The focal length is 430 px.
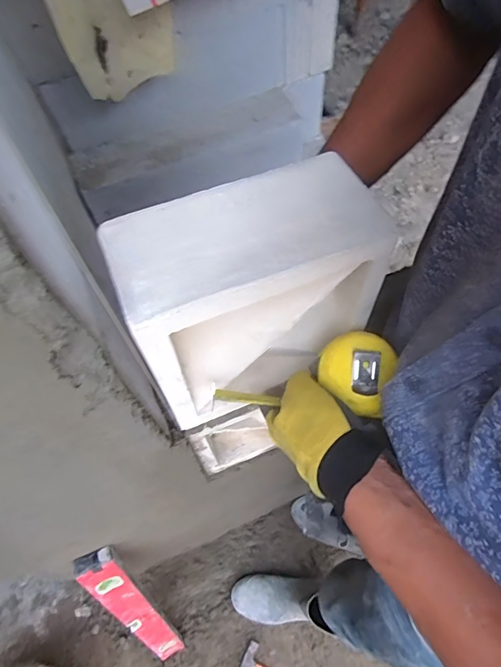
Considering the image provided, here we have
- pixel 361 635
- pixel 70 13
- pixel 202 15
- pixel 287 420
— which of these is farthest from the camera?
pixel 202 15

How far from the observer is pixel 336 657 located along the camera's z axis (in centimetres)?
108.1

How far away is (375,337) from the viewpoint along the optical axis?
1.225 ft

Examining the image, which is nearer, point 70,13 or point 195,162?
point 70,13

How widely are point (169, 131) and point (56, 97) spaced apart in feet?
0.91

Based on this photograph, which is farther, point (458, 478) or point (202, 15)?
point (202, 15)

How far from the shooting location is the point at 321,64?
1173 millimetres

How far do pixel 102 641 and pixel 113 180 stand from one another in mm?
1156

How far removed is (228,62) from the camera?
1.06 meters

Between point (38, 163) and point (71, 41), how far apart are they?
0.28m

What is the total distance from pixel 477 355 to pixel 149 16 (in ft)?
3.21

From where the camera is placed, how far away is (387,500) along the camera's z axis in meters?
0.28

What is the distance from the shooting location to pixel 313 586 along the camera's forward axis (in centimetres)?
104.7

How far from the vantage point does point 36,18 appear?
830 millimetres

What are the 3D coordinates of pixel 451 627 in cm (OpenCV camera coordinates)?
(11.1, 16.2, 23.5)

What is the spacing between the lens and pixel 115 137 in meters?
1.10

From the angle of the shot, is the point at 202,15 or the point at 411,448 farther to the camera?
the point at 202,15

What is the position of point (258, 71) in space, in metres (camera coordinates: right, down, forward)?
(0.022, -0.693, 1.126)

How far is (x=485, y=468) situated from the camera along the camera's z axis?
227 millimetres

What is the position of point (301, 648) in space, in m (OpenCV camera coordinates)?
(0.131, 0.805, 1.089)

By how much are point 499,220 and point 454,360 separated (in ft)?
0.27

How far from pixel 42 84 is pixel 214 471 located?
2.925 feet

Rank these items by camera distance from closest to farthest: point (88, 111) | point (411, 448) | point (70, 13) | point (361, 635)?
point (411, 448)
point (361, 635)
point (70, 13)
point (88, 111)
